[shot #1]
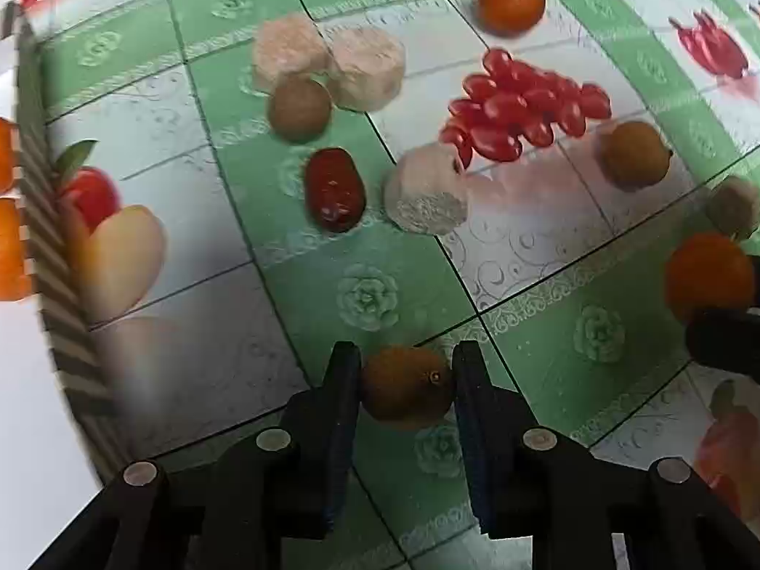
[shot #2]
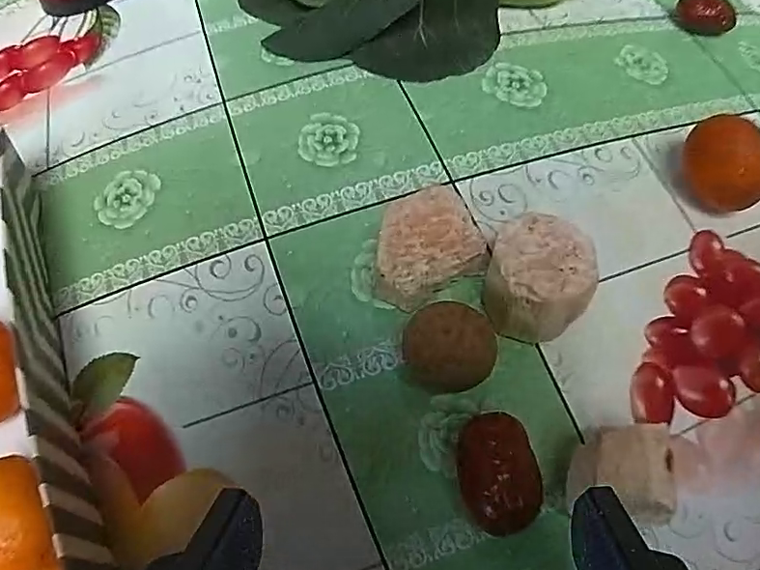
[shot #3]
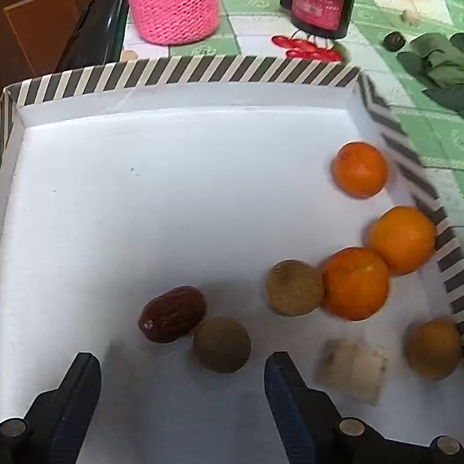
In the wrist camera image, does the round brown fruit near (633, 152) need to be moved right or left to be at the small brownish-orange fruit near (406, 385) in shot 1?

Left.

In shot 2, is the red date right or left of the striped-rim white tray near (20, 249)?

Right.

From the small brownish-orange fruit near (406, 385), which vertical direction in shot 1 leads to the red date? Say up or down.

Up.

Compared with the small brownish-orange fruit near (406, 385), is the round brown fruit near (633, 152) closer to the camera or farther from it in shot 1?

Farther.

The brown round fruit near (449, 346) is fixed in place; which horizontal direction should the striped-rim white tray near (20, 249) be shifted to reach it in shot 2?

Right.

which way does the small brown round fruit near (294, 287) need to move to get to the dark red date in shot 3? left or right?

Left.

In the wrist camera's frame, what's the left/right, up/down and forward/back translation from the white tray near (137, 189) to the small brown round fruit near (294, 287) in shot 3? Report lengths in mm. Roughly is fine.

69 mm to the right / 48 mm down / 41 mm back.

